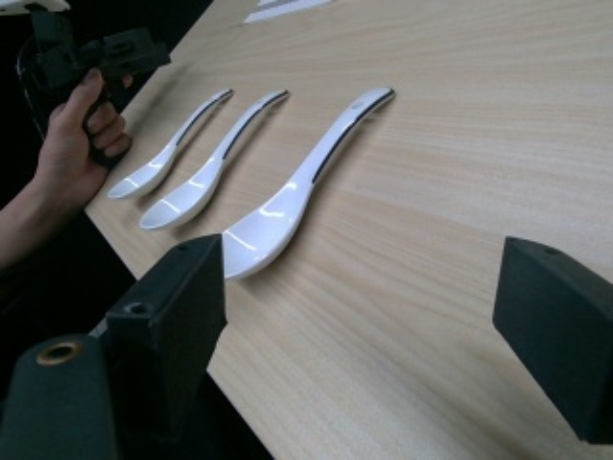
point (497,129) z-depth - 16.3 cm
measured depth of point (338,288) - 17.0 cm
larger camera distance point (227,430) or point (236,217) - Point (236,217)
viewer distance to point (583,436) - 6.8 cm
range point (583,436) to point (497,129) - 12.5 cm
